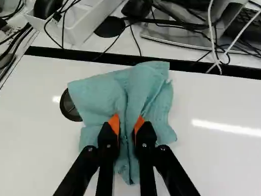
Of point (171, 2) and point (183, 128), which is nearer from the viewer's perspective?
point (183, 128)

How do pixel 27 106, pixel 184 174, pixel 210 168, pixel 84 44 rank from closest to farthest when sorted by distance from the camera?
pixel 184 174 → pixel 210 168 → pixel 27 106 → pixel 84 44

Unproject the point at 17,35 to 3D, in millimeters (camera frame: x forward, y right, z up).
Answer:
(360, -365, 201)

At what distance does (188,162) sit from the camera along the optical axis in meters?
0.18

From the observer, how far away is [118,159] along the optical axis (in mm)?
151

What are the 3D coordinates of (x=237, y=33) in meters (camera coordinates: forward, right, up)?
(0.268, 0.241, 0.147)

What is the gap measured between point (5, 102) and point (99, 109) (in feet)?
0.68

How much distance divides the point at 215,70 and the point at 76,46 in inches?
12.91

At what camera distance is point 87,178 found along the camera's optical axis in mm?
112

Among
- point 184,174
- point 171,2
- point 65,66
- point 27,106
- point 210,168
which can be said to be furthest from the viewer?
point 171,2

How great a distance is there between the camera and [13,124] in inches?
8.06

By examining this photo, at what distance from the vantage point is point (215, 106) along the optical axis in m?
0.22

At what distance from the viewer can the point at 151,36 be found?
29.1cm

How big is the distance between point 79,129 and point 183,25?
0.30 meters

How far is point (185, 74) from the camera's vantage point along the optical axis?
25.6 centimetres

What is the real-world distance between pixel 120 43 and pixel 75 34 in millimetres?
105

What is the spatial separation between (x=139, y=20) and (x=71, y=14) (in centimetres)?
16.5

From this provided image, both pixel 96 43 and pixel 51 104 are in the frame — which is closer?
pixel 51 104

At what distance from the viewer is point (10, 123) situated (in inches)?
8.09

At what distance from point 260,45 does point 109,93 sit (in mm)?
365

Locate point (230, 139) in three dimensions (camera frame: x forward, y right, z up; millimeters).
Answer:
(198, 167, -68)

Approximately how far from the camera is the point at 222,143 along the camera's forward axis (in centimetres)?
19.6

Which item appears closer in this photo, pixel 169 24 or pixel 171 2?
pixel 169 24
